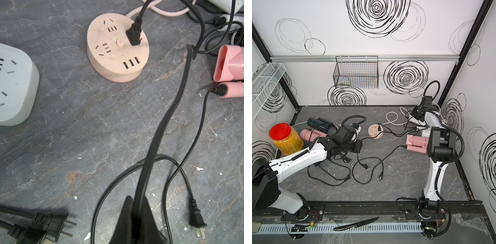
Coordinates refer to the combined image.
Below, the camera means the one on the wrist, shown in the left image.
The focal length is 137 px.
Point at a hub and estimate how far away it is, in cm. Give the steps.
Position in the image: (111, 63)
Edges: (87, 47), (149, 47)
Apparent size = 149 - 87 = 62 px
Physical size ~ 10.8 cm
Depth = focal length * physical size / apparent size = 137 * 10.8 / 62 = 23.9 cm
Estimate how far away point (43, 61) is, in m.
0.219
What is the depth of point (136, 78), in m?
0.266
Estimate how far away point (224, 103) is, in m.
0.328
